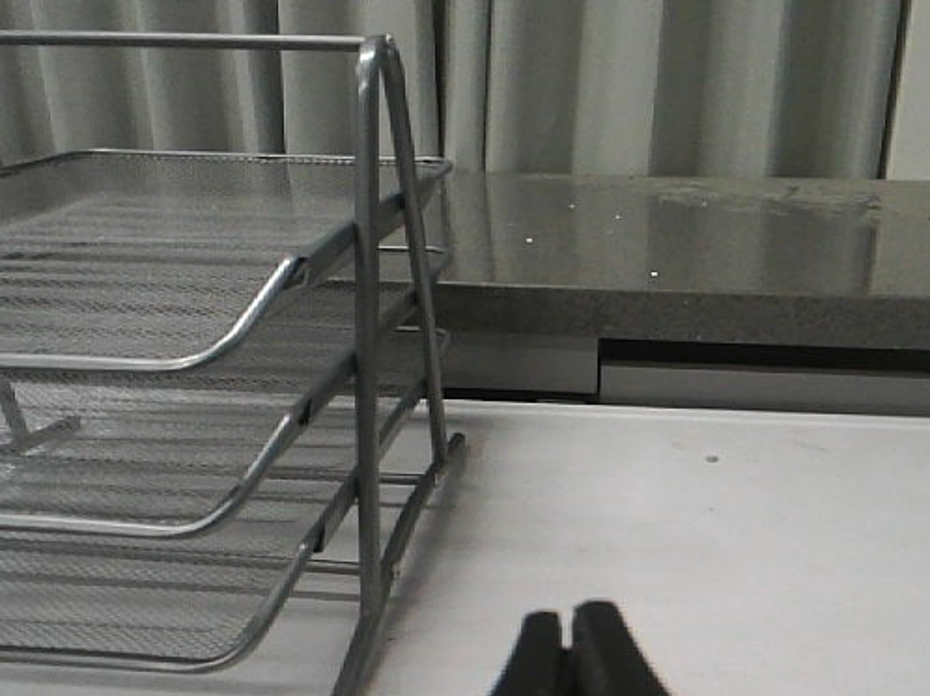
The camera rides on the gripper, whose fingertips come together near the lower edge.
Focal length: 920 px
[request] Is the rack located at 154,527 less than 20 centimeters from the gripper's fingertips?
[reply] No.
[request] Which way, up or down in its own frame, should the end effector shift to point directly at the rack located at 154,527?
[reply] Down.
